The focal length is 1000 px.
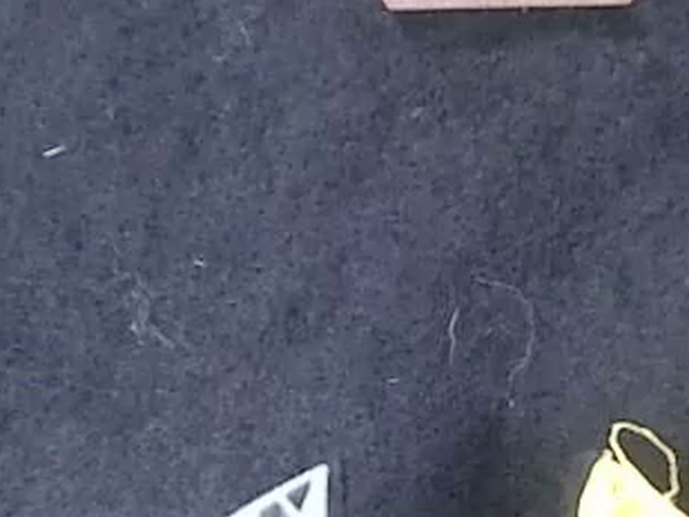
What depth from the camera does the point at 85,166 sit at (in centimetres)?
17.3

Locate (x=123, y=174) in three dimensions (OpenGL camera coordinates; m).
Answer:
(-0.036, 0.013, -0.170)

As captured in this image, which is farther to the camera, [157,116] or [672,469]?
[157,116]

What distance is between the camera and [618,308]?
0.464 feet

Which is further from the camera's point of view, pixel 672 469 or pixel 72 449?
pixel 72 449

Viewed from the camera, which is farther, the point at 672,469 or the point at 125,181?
the point at 125,181

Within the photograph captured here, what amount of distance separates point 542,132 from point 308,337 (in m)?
0.047

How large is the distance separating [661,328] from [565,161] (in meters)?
0.028

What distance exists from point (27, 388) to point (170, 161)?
0.044m

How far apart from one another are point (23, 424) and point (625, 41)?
0.112 m

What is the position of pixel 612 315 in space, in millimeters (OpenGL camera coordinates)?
(38, -8, -142)

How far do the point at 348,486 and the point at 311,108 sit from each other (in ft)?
0.195

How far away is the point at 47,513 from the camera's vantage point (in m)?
0.164

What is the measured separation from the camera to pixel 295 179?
0.161 m

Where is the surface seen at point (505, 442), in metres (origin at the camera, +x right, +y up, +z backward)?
(0.023, -0.027, -0.143)

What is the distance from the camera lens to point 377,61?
0.160 m

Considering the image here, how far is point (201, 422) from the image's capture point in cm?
15.8

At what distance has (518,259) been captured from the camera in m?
0.147

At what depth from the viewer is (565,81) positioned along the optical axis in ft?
0.491

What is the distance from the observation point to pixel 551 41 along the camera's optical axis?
0.497 feet
